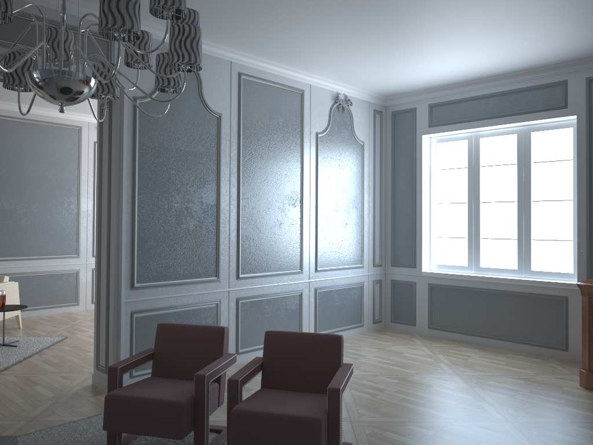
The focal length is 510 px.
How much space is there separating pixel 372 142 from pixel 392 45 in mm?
1761

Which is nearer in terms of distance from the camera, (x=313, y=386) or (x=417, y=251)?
(x=313, y=386)

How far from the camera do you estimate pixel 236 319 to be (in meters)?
4.52

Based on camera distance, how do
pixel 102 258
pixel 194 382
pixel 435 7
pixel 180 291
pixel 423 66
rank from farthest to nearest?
pixel 423 66
pixel 180 291
pixel 102 258
pixel 435 7
pixel 194 382

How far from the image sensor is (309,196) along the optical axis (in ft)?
17.1

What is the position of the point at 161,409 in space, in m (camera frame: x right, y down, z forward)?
(-0.67, 0.97, 2.55)

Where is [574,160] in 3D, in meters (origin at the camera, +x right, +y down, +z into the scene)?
(2.64, -0.50, 4.87)

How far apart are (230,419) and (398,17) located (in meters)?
2.92

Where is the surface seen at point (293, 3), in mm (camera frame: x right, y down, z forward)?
(-18, -1435, 3515)

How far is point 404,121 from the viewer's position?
6.00 metres

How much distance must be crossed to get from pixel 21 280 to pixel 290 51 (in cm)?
470

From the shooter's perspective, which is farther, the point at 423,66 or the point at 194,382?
the point at 423,66

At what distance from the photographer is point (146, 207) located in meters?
3.91

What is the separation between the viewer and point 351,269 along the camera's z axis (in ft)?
18.6

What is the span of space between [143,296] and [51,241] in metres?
3.72

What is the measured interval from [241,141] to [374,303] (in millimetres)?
2602

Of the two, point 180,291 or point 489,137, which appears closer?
point 180,291

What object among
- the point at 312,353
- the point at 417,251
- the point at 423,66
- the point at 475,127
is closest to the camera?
the point at 312,353

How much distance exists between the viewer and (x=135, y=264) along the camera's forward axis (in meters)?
3.82

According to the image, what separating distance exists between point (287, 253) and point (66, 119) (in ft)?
13.4

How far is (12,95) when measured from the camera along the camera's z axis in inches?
241

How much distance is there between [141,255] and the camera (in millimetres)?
3873

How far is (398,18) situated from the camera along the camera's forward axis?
376 centimetres
